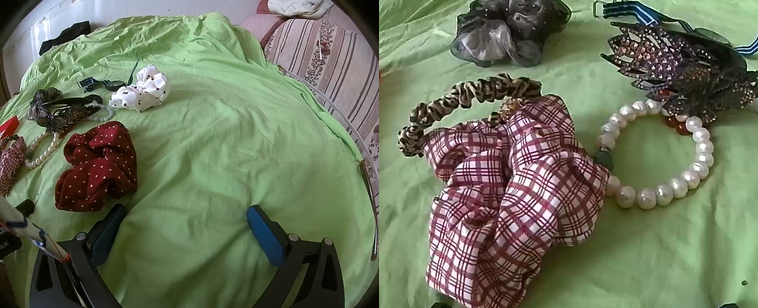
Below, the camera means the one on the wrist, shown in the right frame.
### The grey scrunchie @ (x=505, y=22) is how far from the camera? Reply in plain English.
That's 8.6 inches.

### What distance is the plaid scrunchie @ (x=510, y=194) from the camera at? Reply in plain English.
Roughly 3.7 inches.

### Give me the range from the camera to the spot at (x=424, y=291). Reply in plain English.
The spot at (x=424, y=291) sits about 3.8 inches away.

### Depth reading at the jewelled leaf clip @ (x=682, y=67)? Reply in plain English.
About 5.8 inches from the camera.

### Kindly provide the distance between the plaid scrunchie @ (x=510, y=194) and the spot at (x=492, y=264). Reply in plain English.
0.9 inches or so.

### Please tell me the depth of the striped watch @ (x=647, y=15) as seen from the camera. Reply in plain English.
Depth: 11.1 inches.

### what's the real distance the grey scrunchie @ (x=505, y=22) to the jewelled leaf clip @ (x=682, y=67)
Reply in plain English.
That's roughly 5.6 inches.

